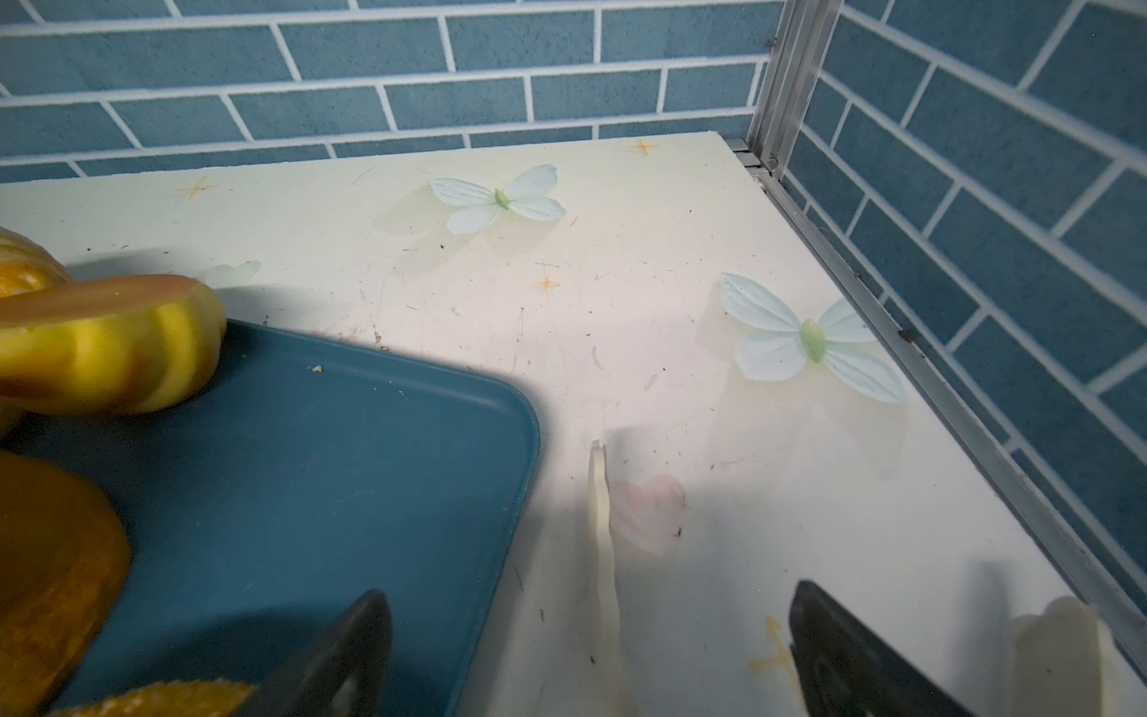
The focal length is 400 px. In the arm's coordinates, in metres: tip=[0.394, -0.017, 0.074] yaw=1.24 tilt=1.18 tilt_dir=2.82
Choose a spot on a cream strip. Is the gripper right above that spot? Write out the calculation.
Cream strip: pixel (602, 545)
Going straight down, the gripper lands at: (582, 653)
Offset right in the picture ≈ 0.009 m
Offset up in the picture ≈ 0.034 m
Picture right, in the arm's axes = (cos(yaw), sin(yaw)) = (cos(1.24), sin(1.24)) = (0.325, 0.946)
Picture up, in the arm's axes = (-sin(yaw), cos(yaw)) = (-0.946, 0.325)
Move = offset right · picture right + offset up · picture up = 0.009 · (0.325, 0.946) + 0.034 · (-0.946, 0.325) = (-0.029, 0.020) m
New position = tip + move = (0.394, -0.017) + (-0.029, 0.020) = (0.365, 0.003) m
Distance to move = √((-0.029)² + 0.020²) = 0.035 m
Lined up (within 0.02 m)? 0.035 ≥ 0.02, so no
